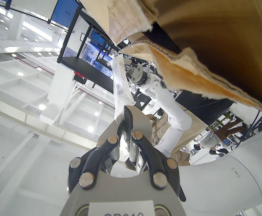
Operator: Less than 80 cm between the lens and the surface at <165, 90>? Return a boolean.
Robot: true
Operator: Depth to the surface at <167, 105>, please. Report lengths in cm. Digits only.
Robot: 51
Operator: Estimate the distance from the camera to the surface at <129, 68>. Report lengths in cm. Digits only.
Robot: 35
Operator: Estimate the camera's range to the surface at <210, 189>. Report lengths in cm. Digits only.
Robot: 34
